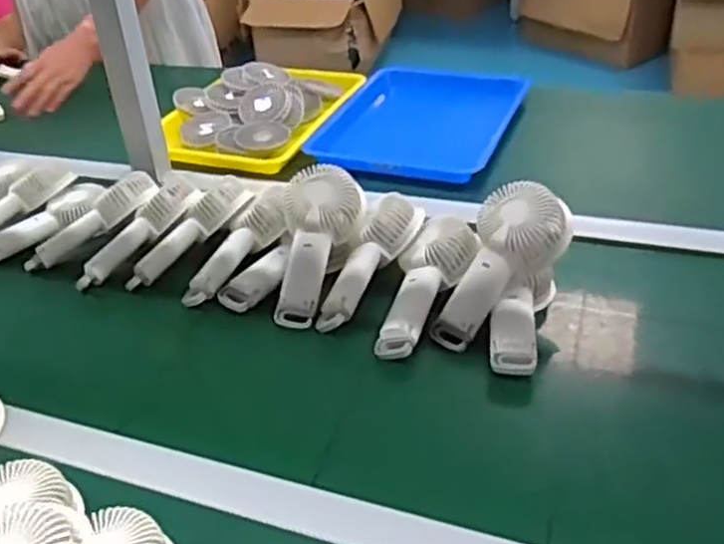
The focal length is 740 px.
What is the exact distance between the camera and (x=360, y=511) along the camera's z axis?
1.792 feet

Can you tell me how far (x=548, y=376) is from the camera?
671mm

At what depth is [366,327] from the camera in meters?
0.727

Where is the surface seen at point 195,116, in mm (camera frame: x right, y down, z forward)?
(-251, -235, 1098)

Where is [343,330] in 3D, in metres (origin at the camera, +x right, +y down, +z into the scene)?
(-0.019, 0.057, 0.733)

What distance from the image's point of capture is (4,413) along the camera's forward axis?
0.649 m

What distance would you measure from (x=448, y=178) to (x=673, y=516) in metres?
0.474

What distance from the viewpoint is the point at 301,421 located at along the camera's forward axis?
0.705m

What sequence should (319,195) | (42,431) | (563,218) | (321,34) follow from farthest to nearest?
(321,34) → (319,195) → (563,218) → (42,431)

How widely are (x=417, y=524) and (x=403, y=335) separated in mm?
200

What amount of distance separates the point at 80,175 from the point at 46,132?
401mm

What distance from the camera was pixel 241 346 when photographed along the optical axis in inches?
29.33

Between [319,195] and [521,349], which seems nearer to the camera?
[521,349]

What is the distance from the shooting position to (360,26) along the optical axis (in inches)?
103.90

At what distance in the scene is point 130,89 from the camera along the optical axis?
0.909 meters

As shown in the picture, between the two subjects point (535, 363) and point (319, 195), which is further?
point (319, 195)

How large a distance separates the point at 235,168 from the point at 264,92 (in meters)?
0.153

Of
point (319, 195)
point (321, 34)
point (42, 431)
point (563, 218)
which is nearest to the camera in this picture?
point (42, 431)

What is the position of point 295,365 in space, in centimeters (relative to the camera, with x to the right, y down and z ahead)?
(-6.6, 9.1, 72.9)

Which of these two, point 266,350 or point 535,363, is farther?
point 266,350

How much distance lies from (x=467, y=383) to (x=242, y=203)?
13.00 inches

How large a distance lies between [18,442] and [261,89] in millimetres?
643

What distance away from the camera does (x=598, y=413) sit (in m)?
0.647
